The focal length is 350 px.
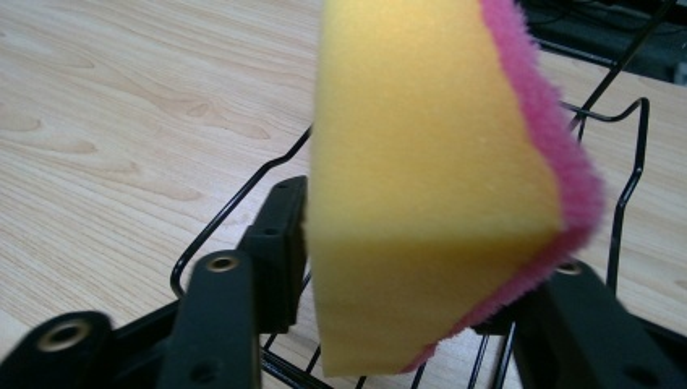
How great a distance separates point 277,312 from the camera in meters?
0.079

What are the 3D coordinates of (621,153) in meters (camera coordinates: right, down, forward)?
(0.182, -0.028, 0.227)

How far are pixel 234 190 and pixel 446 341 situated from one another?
0.460 ft

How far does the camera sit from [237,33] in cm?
29.7

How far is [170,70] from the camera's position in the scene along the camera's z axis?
0.269m

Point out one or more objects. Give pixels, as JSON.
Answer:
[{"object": "sponge", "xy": [438, 187]}]

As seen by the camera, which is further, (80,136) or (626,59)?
(80,136)

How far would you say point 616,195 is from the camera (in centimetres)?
21.0

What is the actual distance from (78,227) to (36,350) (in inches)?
6.69

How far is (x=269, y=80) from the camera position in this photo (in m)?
0.264

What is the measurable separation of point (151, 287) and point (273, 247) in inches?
5.15

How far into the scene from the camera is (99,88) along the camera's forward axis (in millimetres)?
258

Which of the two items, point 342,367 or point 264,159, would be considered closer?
point 342,367

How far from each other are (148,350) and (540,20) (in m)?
1.815

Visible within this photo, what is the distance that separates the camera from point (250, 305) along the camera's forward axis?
6.1 centimetres

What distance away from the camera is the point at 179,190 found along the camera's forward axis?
208mm

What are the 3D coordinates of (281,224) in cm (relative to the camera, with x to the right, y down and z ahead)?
(-1.4, 0.7, 8.2)

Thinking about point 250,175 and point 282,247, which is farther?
point 250,175
